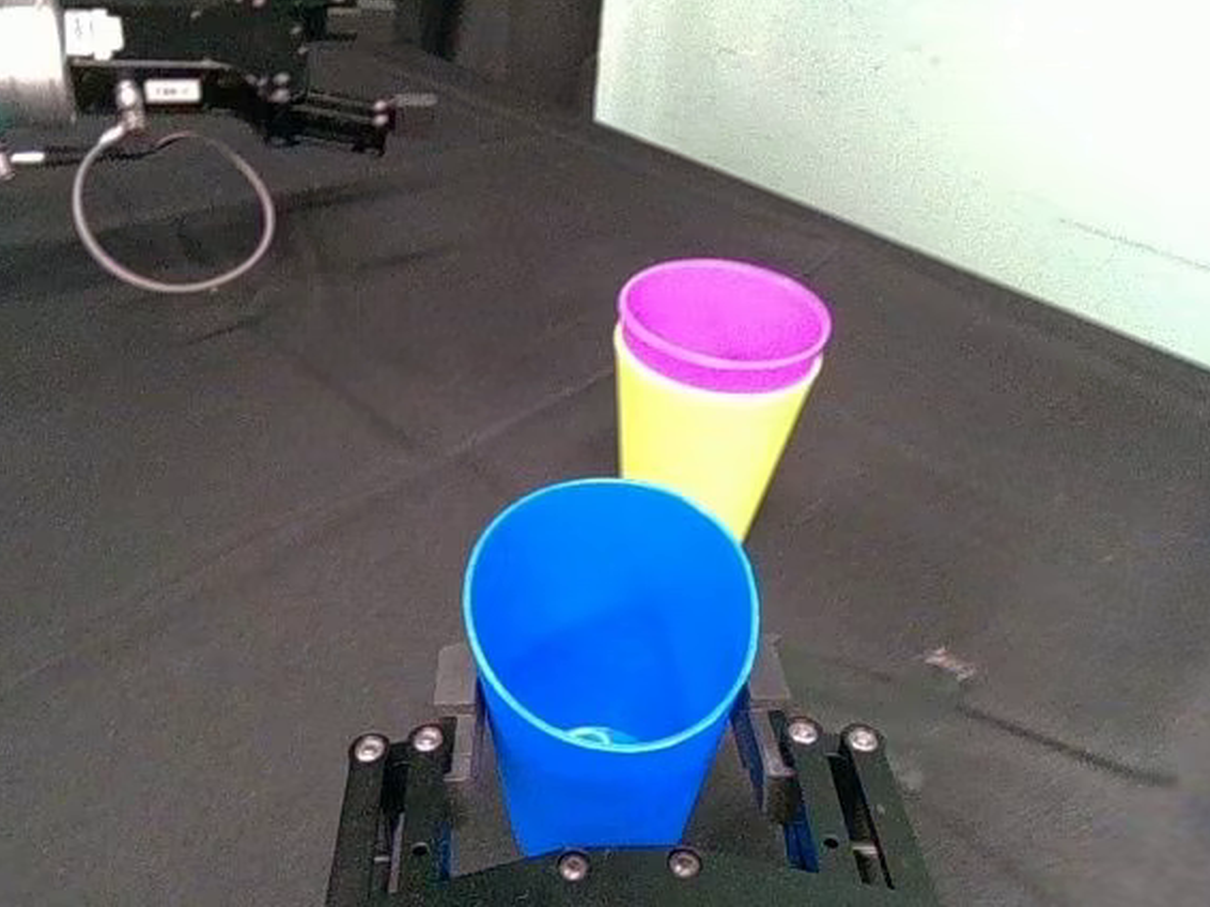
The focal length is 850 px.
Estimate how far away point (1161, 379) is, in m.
0.41
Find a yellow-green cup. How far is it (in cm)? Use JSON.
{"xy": [706, 452], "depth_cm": 25.6}
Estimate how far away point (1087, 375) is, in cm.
41.0
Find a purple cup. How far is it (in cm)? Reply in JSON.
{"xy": [725, 326], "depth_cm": 28.9}
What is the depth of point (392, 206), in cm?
53.1
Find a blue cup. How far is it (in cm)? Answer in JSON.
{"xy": [610, 662], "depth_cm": 20.2}
